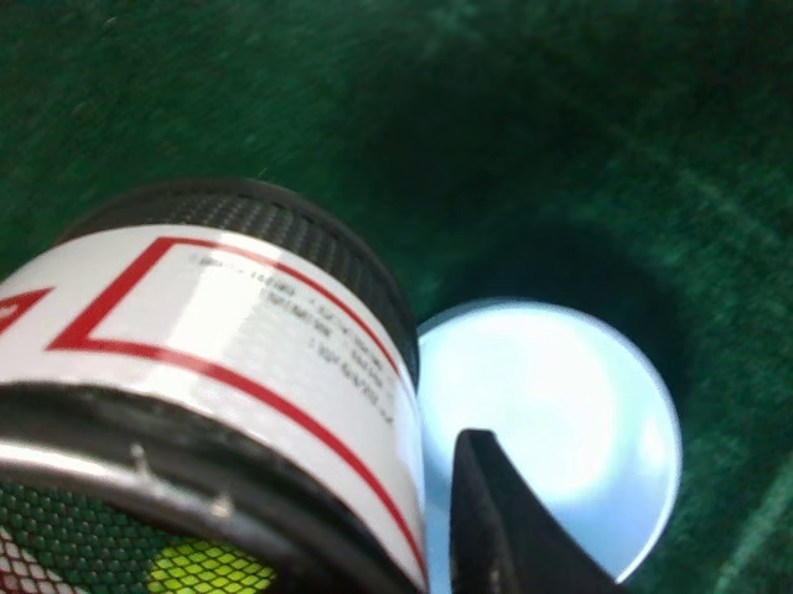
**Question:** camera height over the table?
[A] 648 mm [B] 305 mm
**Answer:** B

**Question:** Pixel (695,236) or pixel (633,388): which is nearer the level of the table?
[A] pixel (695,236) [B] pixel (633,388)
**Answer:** A

